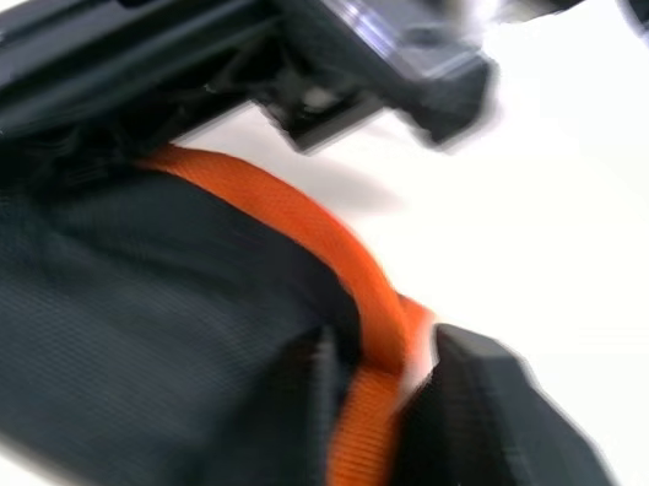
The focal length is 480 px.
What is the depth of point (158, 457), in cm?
8.9
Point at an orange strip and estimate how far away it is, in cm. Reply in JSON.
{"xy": [390, 319], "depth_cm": 10.5}
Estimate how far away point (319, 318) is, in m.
0.114
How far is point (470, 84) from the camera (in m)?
0.088
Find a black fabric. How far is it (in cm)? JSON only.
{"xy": [124, 312], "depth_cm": 10.1}
